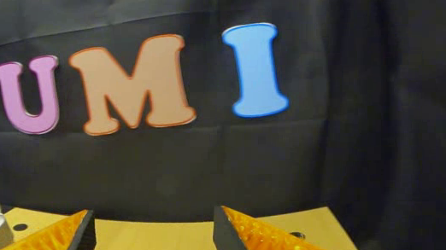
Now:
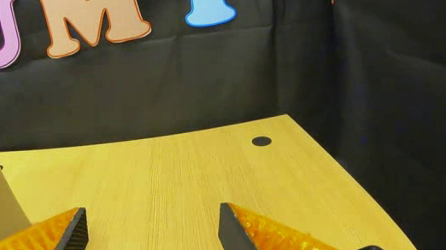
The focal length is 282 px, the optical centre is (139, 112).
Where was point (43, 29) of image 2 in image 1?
[82, 103]
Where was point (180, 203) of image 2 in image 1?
out of view
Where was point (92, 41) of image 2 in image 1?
[132, 123]
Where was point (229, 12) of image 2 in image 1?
[281, 102]
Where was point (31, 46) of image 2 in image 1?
[69, 118]
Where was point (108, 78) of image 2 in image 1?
[144, 164]
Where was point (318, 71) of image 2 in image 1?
[368, 163]
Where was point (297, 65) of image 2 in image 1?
[347, 158]
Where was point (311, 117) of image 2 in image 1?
[353, 212]
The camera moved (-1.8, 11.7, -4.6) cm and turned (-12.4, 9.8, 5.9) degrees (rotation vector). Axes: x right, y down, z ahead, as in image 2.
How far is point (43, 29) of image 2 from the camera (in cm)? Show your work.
Same point in image 1: (82, 103)
Lens distortion: too large to triangulate
Estimated depth ≈ 83.2 cm
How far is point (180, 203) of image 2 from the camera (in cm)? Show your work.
Same point in image 1: out of view, so can't triangulate
Estimated depth ≈ 49.7 cm
